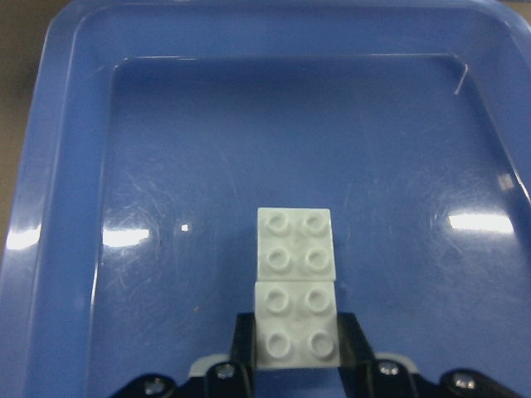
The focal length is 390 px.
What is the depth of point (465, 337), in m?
0.17
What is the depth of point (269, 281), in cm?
15.3
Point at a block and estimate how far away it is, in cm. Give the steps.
Position in the image: (295, 248)
Opposite edges: (257, 244), (332, 244)
Size in the image = 332 - 257 = 75 px
True size ≈ 3.1 cm
Depth = focal length × true size / size in the image = 390 × 3.1 / 75 = 16.1 cm
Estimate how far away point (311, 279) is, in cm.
15.4
